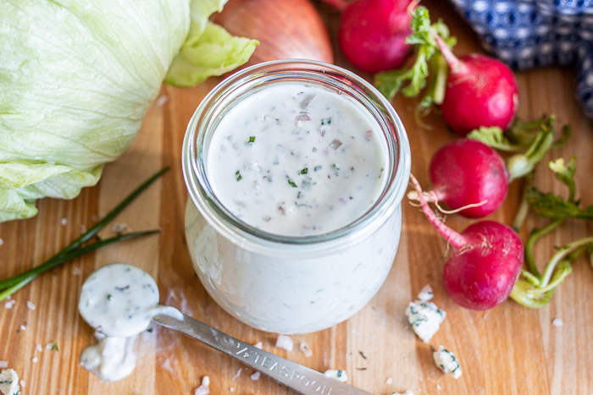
If you stretched a string from the jar rim near <321, 79> straight to the red radish near <481, 172>, how long would it be? (in m) 0.072 meters
Tell me how wide the glass jar near <279, 260> is. (in m) 0.065 meters
The crumbled blue cheese near <424, 319> and the glass jar near <279, 260>: which one is nearer to the camera? The glass jar
What distance is there between the glass jar near <279, 260> and the jar of white dressing near <295, 194>? (in m) 0.020 meters
Do you know how wide the jar of white dressing near <295, 194> is? (in m) 0.064 meters
How much jaw opening does the jar rim near <321, 79> require? (in m) 0.068 meters
Planning a pinch grasp on the red radish near <481, 172>: how wide is it? (in m) 0.026 meters
